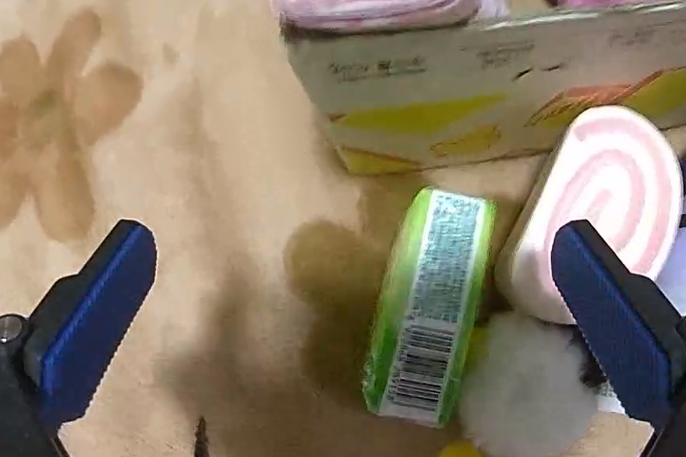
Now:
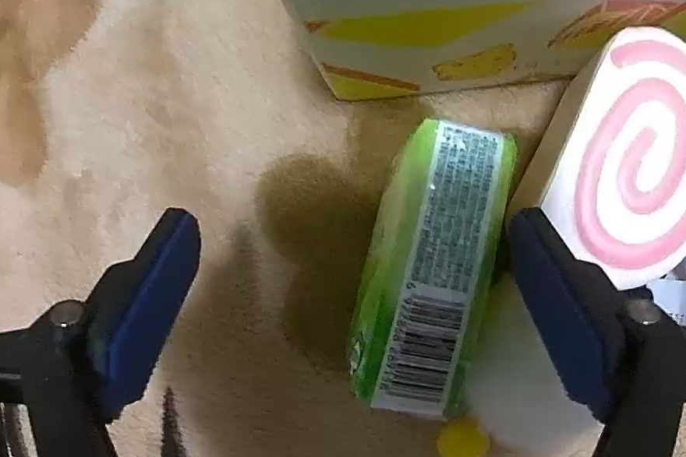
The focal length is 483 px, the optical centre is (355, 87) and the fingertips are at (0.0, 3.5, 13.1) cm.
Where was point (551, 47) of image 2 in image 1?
[527, 127]
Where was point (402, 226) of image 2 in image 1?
[404, 274]
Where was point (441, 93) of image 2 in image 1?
[440, 167]
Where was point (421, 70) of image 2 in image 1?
[421, 149]
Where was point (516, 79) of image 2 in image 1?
[503, 154]
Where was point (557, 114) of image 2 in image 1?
[538, 181]
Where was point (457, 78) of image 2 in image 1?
[452, 154]
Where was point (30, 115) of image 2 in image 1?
[79, 180]
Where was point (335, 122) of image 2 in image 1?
[350, 192]
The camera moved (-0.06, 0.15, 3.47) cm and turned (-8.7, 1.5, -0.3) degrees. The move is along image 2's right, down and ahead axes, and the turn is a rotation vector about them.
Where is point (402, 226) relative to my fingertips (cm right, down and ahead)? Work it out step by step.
In image 1: (404, 274)
Lens distortion: too large to triangulate
Estimated depth ≈ 11.3 cm
Right of the camera = (x - centre x) · depth / focal length = (402 - 355) · 11.3 / 483 = 1.1 cm
Down from the camera = (y - centre y) · depth / focal length = (226 - 87) · 11.3 / 483 = 3.3 cm
From the fingertips = (right, down, depth) - fingertips = (1.1, 3.3, 11.3) - (0.0, 3.5, 13.1) = (1.1, -0.2, -1.8) cm
Is that point where the fingertips would close? yes
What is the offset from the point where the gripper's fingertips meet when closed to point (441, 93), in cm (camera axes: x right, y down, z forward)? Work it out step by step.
In image 1: (440, 167)
Lens distortion: small
Corrected for the turn = (440, 167) rotated by (8.7, -1.5, 0.3) degrees = (426, 93)
Disparity in x = 426 - 441 = -15 px
Pixels from centre = 426 - 355 = 71 px
Depth = (focal length · move right - pixels from centre · move ahead) / disparity = (483 · (-0.06) - 71 · 3.47) / (-15) = (-28.98 - 246.37) / (-15) = -275.35 / (-15) = 18.4 cm
Right of the camera = (x - centre x) · depth / focal length = (441 - 355) · 18.4 / 483 = 3.3 cm
Down from the camera = (y - centre y) · depth / focal length = (93 - 87) · 18.4 / 483 = 0.2 cm
From the fingertips = (right, down, depth) - fingertips = (3.3, 0.2, 18.4) - (0.0, 3.5, 13.1) = (3.3, -3.3, 5.3) cm
Is that point where the fingertips would close? no
